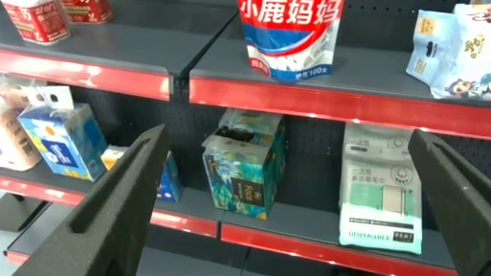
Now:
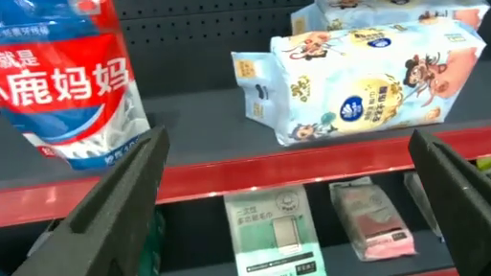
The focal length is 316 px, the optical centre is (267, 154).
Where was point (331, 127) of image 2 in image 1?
[487, 89]
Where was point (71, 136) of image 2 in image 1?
[281, 51]
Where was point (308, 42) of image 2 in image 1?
out of view
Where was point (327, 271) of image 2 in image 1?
[422, 247]
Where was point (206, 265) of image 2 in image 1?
[312, 208]
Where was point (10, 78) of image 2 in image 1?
[264, 0]
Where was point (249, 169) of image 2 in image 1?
[402, 109]
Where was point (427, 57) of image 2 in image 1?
out of view
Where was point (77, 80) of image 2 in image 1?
[304, 9]
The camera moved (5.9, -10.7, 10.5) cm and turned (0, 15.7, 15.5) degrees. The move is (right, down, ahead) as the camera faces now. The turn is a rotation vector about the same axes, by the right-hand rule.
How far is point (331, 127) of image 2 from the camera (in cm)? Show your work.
In image 1: (487, 89)
Lens distortion: small
With the camera's turn undone = (487, 89) rotated by (0, -15.7, -15.5) degrees = (357, 58)
Parallax in y = 58 - 127 = -69 px
Pixels from centre = 58 - 154 = -96 px
Depth = (focal length * move down - pixels from centre * move ahead) / parallax = (316 * (-10.7) - (-96) * 10.5) / (-69) = (-3381.2 - (-1008)) / (-69) = -2373.2 / (-69) = 34.4 cm
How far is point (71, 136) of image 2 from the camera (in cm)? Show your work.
In image 1: (281, 51)
Lens distortion: small
With the camera's turn undone = (281, 51) rotated by (0, -15.7, -15.5) degrees = (165, 59)
Parallax in x = 165 - 71 = 94 px
Pixels from centre = 165 - 267 = -102 px
Depth = (focal length * move right - pixels from centre * move ahead) / parallax = (316 * 5.9 - (-102) * 10.5) / 94 = (1864.4 - (-1071)) / 94 = 2935.4 / 94 = 31.2 cm
